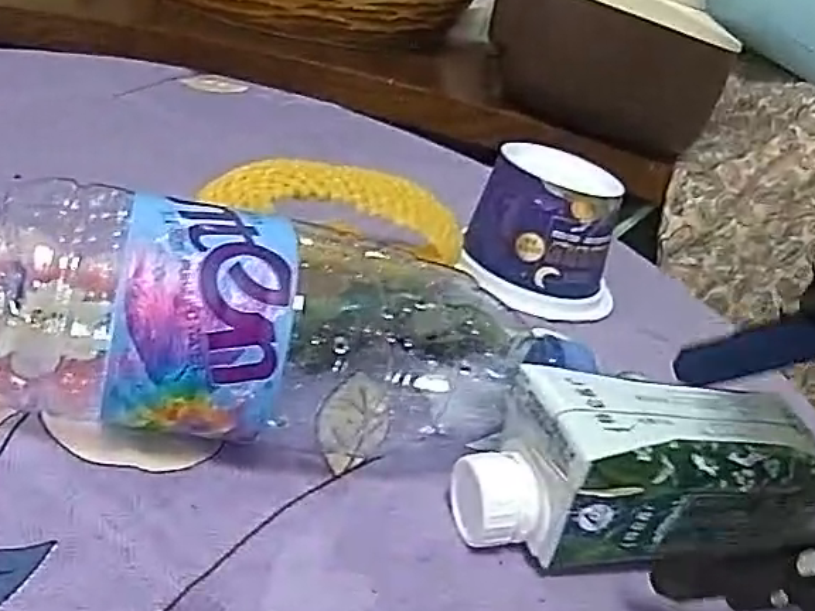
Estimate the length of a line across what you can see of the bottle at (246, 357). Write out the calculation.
Actual span ~ 6.3 cm
Opposite edges: (233, 438), (271, 217)
Span in pixels = sqrt((271 - 233)**2 + (438 - 217)**2) = 224 px
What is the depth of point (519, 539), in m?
0.254
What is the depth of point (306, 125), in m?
0.544
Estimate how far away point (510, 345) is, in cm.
26.9
